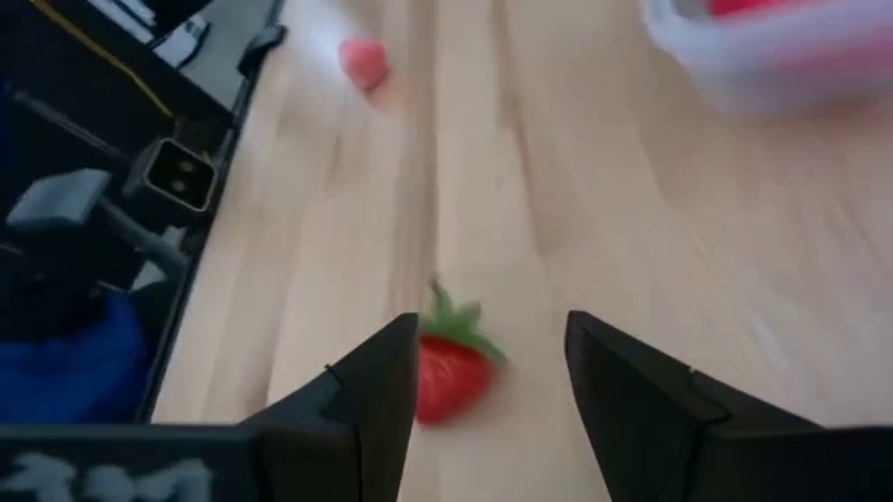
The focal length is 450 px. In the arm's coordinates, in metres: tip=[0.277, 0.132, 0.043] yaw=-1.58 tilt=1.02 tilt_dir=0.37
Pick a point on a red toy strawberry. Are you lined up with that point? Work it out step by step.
Red toy strawberry: pixel (461, 360)
Going straight down, the gripper lands at: (564, 382)
Offset right in the image: about -0.025 m
Offset up in the image: about 0.006 m
Image right, in the arm's axes = (cos(yaw), sin(yaw)) = (cos(-1.58), sin(-1.58)) = (-0.009, -1.000)
Image up, in the arm's axes = (-sin(yaw), cos(yaw)) = (1.000, -0.009)
Move = offset right * image right + offset up * image up = -0.025 * (-0.009, -1.000) + 0.006 * (1.000, -0.009) = (0.006, 0.025) m
New position = tip + move = (0.277, 0.132) + (0.006, 0.025) = (0.283, 0.157) m
Length of the move = sqrt(0.006^2 + 0.025^2) = 0.026 m
Lined up (within 0.02 m)? 0.026 >= 0.02, so no
